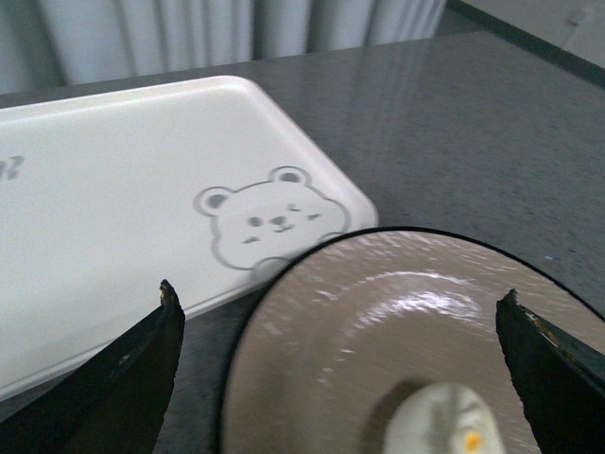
In the image seen by the wrist camera, must the arm shift upward or downward to aim at the plate at (383, 314)? down
How much approach distance remains between the fingertips and the plate at (383, 314)? Measure in inches. 3.4 inches
What lateral correction lines the TCP up with the plate at (383, 314)? Measure in inches. right 1.5 inches
